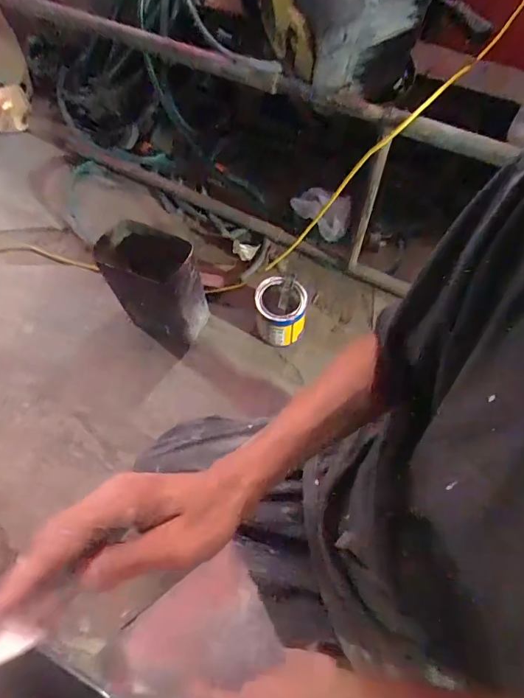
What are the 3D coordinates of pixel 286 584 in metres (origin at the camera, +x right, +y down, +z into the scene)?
(0.030, 0.295, 0.557)

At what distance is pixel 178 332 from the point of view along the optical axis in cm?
102.2

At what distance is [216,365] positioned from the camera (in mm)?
1052

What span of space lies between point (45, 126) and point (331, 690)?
4.802 feet

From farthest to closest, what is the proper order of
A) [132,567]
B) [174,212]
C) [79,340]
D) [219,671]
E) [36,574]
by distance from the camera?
[174,212] > [79,340] > [219,671] > [132,567] > [36,574]

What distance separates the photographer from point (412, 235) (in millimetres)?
1057

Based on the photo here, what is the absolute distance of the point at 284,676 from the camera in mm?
361

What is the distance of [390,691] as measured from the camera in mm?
374

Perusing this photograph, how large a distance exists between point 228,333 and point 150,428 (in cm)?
28.3

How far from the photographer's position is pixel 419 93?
2.913ft

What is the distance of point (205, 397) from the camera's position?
1.043m

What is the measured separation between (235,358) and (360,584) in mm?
599

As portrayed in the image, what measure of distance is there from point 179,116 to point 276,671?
116.1cm

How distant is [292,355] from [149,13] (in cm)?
93.2

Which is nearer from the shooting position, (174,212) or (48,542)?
(48,542)

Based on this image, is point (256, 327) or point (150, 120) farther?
point (150, 120)

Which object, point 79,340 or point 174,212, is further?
point 174,212

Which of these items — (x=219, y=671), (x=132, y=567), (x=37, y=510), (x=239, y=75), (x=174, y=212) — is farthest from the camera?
(x=174, y=212)

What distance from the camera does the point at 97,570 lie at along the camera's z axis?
261 millimetres

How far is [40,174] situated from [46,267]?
285mm

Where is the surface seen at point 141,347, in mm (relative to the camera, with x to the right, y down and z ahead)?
(-300, -4, 1103)

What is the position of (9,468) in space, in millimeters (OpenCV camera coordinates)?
(-551, 260, 966)

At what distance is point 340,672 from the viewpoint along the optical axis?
37.6cm
